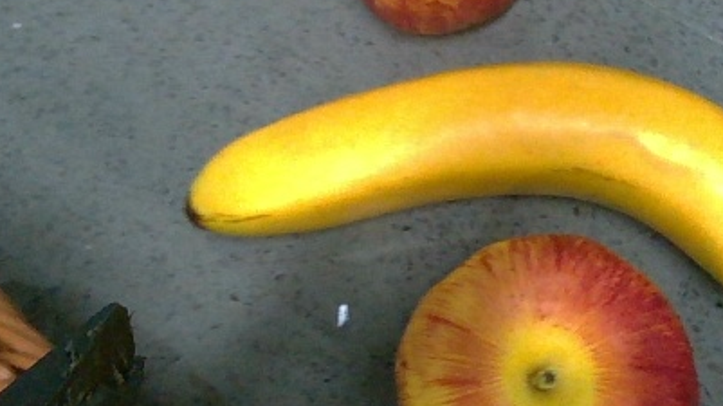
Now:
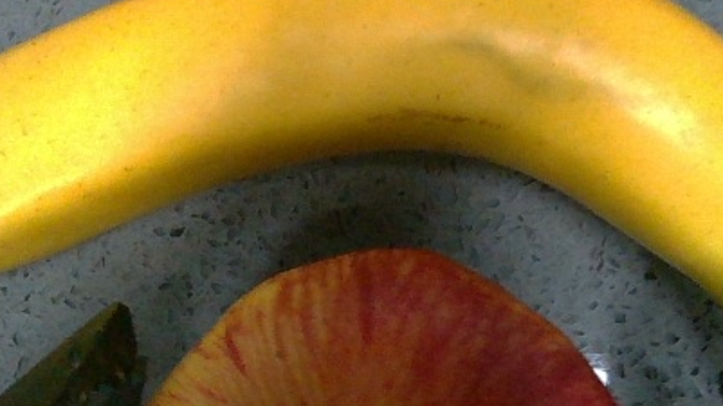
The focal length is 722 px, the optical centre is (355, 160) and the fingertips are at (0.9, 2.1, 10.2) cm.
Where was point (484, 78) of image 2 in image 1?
[628, 156]
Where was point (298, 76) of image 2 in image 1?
[516, 139]
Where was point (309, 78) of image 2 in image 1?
[522, 141]
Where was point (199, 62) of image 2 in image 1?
[458, 122]
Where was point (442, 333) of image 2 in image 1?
[596, 272]
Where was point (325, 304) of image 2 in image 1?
[537, 250]
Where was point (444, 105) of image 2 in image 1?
[601, 168]
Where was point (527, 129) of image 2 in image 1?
[651, 190]
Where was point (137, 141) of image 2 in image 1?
[415, 161]
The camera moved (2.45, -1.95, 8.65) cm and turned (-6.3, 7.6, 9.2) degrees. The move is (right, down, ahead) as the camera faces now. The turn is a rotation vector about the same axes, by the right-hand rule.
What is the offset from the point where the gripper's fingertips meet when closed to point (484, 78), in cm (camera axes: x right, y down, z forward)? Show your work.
In image 1: (628, 156)
Lens distortion: small
Corrected for the turn = (628, 156) rotated by (6.3, -7.6, -9.2) degrees = (515, 43)
Shift in y = 43 − 78 = -35 px
Pixels from centre = 43 − 160 = -117 px
Depth = (focal length × move down − pixels from centre × move ahead) / shift = (722 × (-1.95) − (-117) × 8.65) / (-35) = (-1407.9 − (-1012.05)) / (-35) = -395.85 / (-35) = 11.3 cm
Right of the camera = (x − centre x) × depth / focal length = (484 − 355) × 11.3 / 722 = 2.0 cm
Down from the camera = (y − centre y) × depth / focal length = (78 − 160) × 11.3 / 722 = -1.3 cm
From the fingertips = (right, down, depth) − fingertips = (2.0, -1.3, 11.3) − (0.9, 2.1, 10.2) = (1.1, -3.4, 1.1) cm
Between the fingers? no
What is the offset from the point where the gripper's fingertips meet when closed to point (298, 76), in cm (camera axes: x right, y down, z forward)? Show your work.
In image 1: (516, 139)
Lens distortion: small
Corrected for the turn = (516, 139) rotated by (6.3, -7.6, -9.2) degrees = (408, 43)
Shift in x = 408 − 298 = 110 px
Pixels from centre = 408 − 355 = 53 px
Depth = (focal length × move right − pixels from centre × move ahead) / shift = (722 × 2.45 − 53 × 8.65) / 110 = (1768.9 − 458.45) / 110 = 1310.45 / 110 = 11.9 cm
Right of the camera = (x − centre x) × depth / focal length = (298 − 355) × 11.9 / 722 = -0.9 cm
Down from the camera = (y − centre y) × depth / focal length = (76 − 160) × 11.9 / 722 = -1.4 cm
From the fingertips = (right, down, depth) − fingertips = (-0.9, -1.4, 11.9) − (0.9, 2.1, 10.2) = (-1.8, -3.5, 1.7) cm
Between the fingers? no
